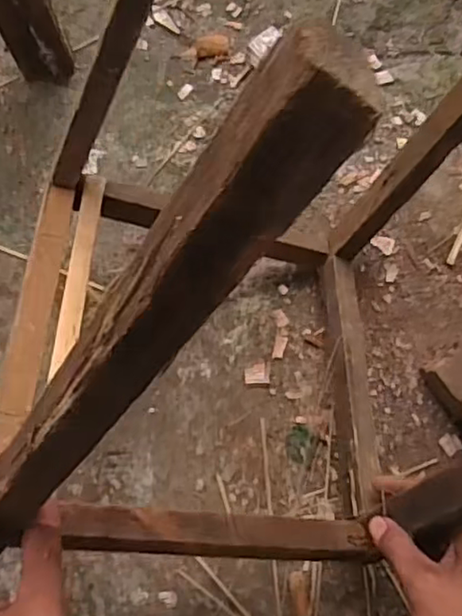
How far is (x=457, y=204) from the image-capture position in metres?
0.661

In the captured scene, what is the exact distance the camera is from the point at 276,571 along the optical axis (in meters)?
0.560

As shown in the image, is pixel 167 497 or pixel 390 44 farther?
pixel 390 44

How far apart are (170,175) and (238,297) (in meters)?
0.161

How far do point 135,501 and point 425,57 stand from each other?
59.6 cm

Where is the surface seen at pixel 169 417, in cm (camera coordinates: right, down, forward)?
(-5.7, 10.2, 60.3)

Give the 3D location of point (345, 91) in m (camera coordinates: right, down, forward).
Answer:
(0.026, -0.050, 0.140)

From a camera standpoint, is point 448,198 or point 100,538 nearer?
point 100,538

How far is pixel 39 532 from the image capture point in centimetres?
34.9

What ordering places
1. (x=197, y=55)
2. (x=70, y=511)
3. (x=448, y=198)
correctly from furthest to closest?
1. (x=197, y=55)
2. (x=448, y=198)
3. (x=70, y=511)

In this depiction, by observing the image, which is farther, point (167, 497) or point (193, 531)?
point (167, 497)

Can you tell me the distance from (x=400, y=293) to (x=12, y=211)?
0.421m

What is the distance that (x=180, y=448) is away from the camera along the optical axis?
59.6 cm

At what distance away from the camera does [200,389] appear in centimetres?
61.1

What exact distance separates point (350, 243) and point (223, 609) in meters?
0.340

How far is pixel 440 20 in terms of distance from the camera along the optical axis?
2.471 feet

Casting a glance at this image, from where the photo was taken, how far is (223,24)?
0.753 m

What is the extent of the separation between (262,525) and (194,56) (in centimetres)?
54.3

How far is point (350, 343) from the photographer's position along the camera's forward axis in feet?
1.831

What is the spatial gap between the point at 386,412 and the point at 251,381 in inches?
5.24

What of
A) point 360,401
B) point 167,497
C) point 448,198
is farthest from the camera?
point 448,198

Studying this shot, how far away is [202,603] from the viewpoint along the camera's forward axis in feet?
1.835

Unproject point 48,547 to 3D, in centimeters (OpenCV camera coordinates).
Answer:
(-9.6, 12.5, 34.6)
